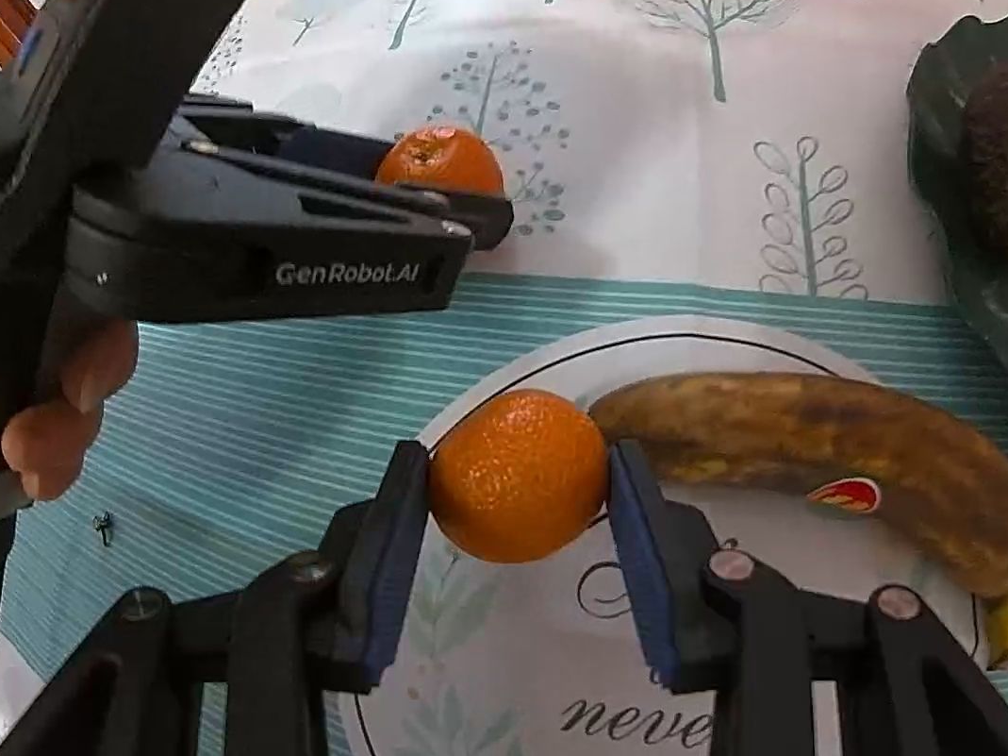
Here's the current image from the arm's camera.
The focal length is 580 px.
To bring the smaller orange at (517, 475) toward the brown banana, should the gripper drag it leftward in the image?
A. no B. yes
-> A
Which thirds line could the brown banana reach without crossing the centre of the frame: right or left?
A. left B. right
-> B
